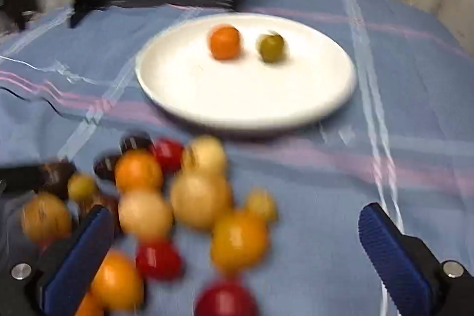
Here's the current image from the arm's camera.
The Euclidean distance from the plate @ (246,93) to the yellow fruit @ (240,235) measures 189 mm.
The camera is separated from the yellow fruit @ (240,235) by 179 mm.
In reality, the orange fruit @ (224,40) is 41 mm wide.
